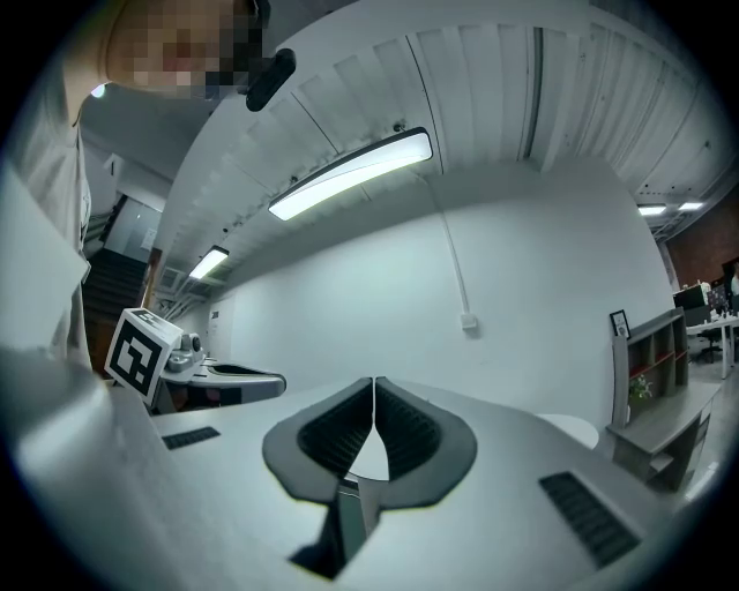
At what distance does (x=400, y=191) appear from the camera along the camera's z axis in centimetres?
142.3

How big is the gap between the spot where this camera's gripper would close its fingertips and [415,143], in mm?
1097

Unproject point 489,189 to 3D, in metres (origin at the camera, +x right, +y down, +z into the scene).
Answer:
(0.904, -0.802, 1.082)

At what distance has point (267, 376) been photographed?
17.6 centimetres

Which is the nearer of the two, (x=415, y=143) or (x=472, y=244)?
(x=415, y=143)

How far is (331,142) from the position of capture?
1.00 m

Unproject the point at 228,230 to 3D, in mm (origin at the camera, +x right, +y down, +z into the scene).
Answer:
(-1705, -752, 1659)

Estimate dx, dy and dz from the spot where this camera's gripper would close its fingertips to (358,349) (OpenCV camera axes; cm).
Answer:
(-9.2, 36.1, 115.3)

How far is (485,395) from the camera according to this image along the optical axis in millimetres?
841

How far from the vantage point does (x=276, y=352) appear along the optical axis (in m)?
1.63

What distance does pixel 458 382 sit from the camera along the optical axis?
92.8 centimetres

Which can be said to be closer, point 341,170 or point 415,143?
point 415,143

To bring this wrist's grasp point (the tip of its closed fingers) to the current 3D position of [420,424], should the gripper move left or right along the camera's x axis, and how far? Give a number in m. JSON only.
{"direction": "right", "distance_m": 0.028}

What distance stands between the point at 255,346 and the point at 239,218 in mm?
1469

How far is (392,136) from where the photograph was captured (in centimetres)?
75.6

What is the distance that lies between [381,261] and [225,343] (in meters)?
2.62

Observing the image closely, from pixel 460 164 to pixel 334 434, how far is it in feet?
5.89

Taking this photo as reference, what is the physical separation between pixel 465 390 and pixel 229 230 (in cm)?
272.8

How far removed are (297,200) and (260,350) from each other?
165.3 centimetres

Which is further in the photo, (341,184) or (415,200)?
(415,200)

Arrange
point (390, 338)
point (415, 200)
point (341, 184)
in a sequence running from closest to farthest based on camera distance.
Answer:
point (341, 184) < point (390, 338) < point (415, 200)

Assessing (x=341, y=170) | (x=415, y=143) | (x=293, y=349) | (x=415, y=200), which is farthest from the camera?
(x=293, y=349)

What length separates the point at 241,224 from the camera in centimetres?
159.6

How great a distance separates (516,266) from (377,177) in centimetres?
127.1

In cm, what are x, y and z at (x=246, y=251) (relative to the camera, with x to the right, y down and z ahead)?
(-180.3, -61.3, 216.3)

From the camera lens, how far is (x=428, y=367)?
102.6cm

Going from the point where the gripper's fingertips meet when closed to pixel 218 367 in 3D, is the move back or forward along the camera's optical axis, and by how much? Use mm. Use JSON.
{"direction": "forward", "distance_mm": 57}
